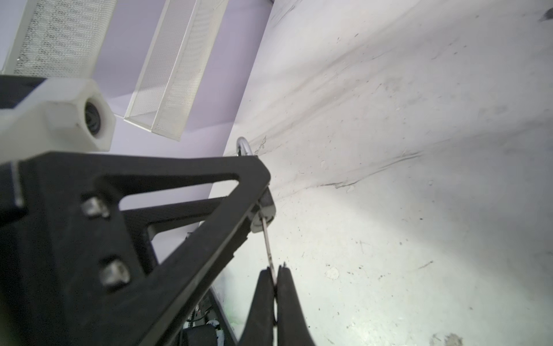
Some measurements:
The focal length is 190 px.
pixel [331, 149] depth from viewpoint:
10.7 in.
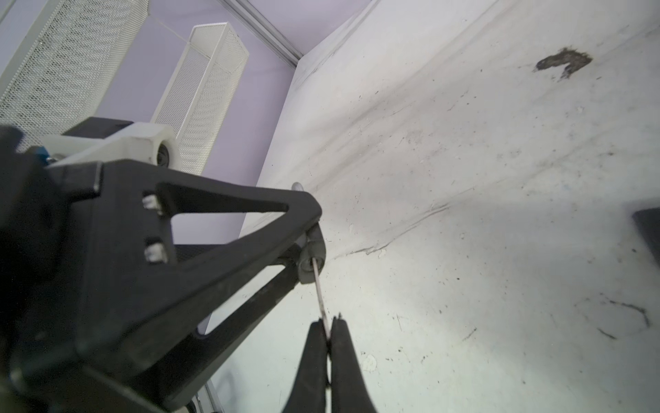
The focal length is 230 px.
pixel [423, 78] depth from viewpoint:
11.0 in.
